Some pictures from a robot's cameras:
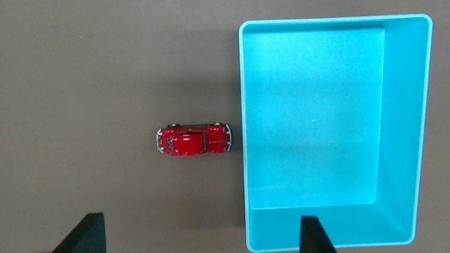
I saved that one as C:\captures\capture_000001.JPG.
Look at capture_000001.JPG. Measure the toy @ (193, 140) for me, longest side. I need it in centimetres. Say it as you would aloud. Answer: Twelve centimetres.
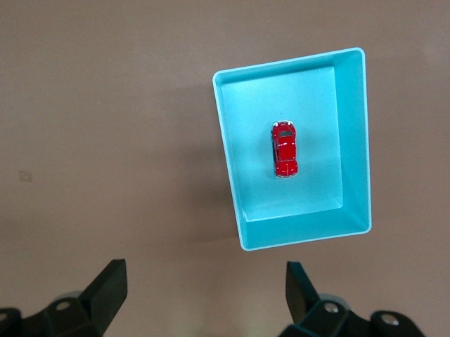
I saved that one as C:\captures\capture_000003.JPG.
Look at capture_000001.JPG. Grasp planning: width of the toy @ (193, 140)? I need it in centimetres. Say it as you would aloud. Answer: Five centimetres.
